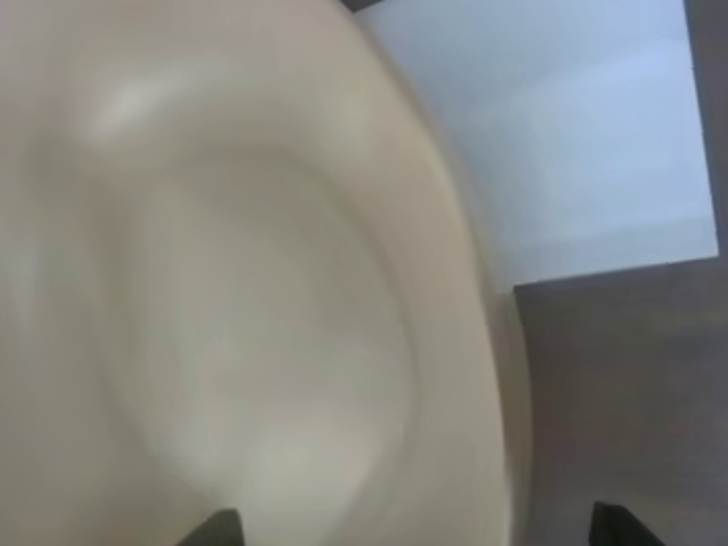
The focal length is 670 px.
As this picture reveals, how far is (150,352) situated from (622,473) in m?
0.138

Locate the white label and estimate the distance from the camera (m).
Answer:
[571, 123], 0.144 m

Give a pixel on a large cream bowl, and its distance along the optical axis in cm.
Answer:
(164, 285), 19.9 cm

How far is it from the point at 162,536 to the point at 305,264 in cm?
9.5

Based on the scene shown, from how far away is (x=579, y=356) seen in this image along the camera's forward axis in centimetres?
14.7

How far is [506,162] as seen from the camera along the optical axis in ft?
0.502

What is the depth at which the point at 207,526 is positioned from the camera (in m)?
0.086

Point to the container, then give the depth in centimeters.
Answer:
(264, 326), 18.2 centimeters

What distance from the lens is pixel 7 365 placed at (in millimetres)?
208

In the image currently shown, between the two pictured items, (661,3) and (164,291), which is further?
(164,291)

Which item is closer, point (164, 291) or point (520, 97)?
point (520, 97)

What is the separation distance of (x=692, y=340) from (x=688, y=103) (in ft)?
0.158

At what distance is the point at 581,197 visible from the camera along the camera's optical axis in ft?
0.472

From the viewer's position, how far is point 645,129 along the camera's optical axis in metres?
0.136

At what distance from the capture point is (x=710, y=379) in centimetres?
13.2

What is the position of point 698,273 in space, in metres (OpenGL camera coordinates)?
(0.069, 0.000, -0.132)

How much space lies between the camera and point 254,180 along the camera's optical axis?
177mm

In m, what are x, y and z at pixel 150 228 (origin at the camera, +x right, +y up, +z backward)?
(-0.062, 0.013, -0.198)

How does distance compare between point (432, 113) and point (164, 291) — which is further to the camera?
point (164, 291)

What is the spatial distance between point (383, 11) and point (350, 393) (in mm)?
96
